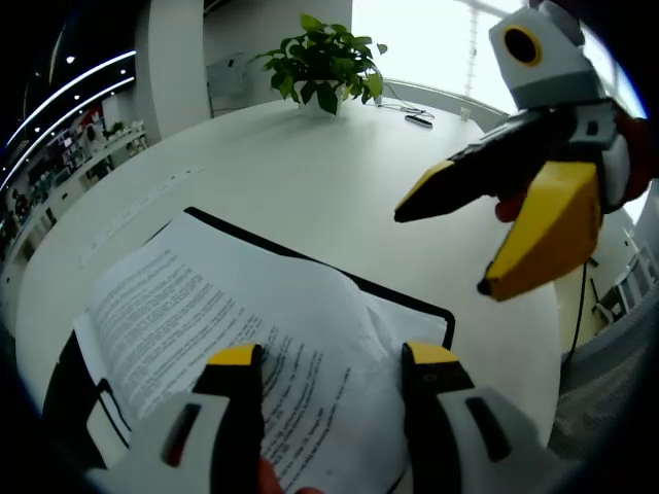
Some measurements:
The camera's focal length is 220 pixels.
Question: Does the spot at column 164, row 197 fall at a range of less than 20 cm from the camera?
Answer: Nope.

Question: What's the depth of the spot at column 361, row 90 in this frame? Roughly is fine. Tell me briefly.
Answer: Close to 59 cm.

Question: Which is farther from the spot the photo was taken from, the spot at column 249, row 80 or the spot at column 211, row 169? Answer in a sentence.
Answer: The spot at column 249, row 80 is further away.

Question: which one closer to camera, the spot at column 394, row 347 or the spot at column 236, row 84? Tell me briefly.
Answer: The spot at column 394, row 347, it seems.

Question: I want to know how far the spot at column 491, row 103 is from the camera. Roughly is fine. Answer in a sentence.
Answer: I'd estimate 130 cm.

